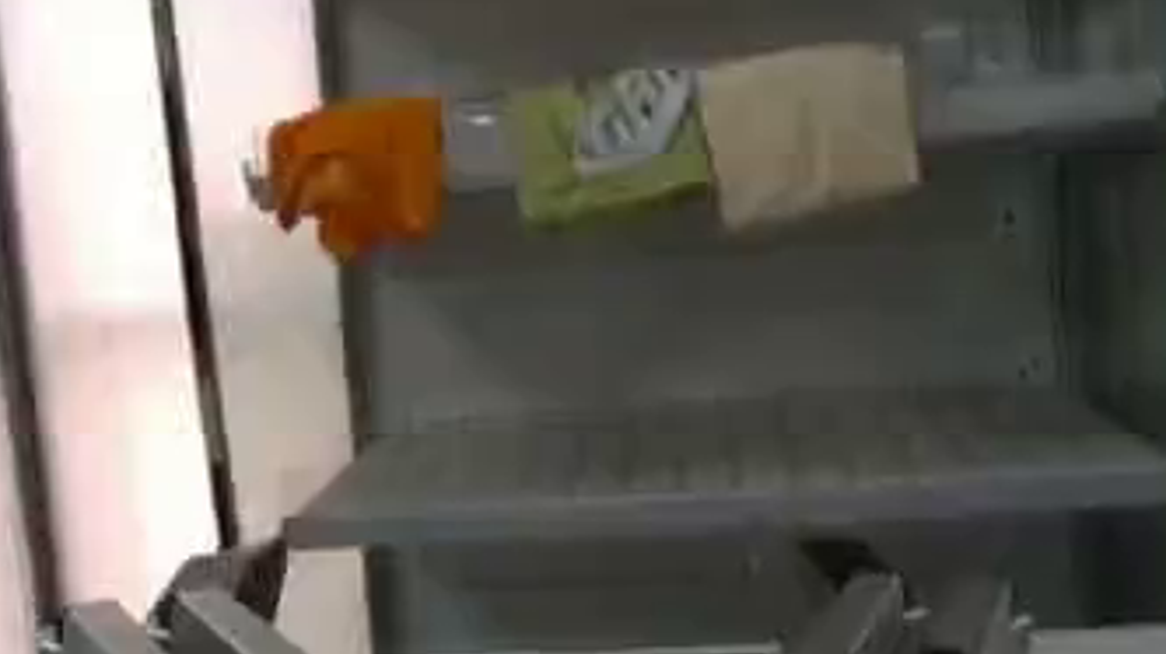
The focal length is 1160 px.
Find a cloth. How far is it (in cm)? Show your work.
Location: (807, 106)
Opposite edges: (711, 151), (910, 111)
Apparent span = sqrt((910 - 711)**2 + (151 - 111)**2) = 203 px
Actual span ~ 19.1 cm
Distance from the camera = focal length * actual span / apparent span = 1160 * 19.1 / 203 = 109.1 cm
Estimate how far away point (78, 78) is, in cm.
192.3
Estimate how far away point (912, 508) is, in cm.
112.3
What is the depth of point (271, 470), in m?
1.793
